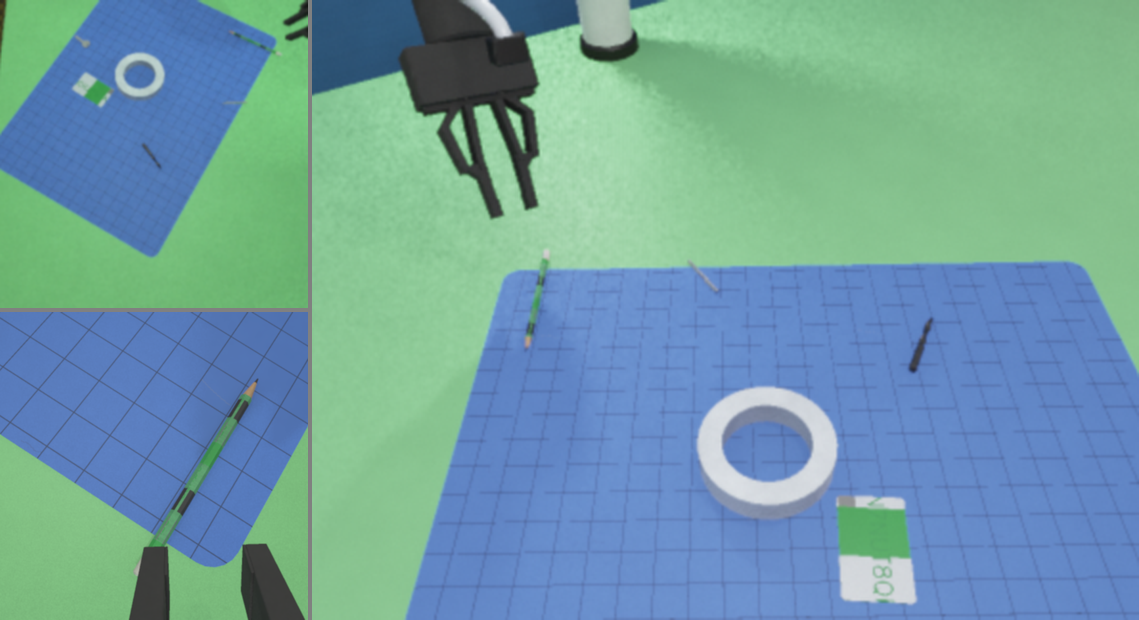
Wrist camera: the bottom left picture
[INFO] range to the pencil at (x=201, y=472) (cm): 22.2
[INFO] Euclidean distance the pencil at (x=201, y=472) to the spot at (x=5, y=363) (cm): 13.7
[INFO] the spot at (x=267, y=448) z distance from camera (cm): 23.7
[INFO] camera depth of the spot at (x=71, y=472) (cm): 22.4
[INFO] camera-to-spot at (x=5, y=363) distance (cm): 23.9
[INFO] the spot at (x=238, y=448) z distance from camera (cm): 23.6
[INFO] the spot at (x=201, y=415) depth value (cm): 24.0
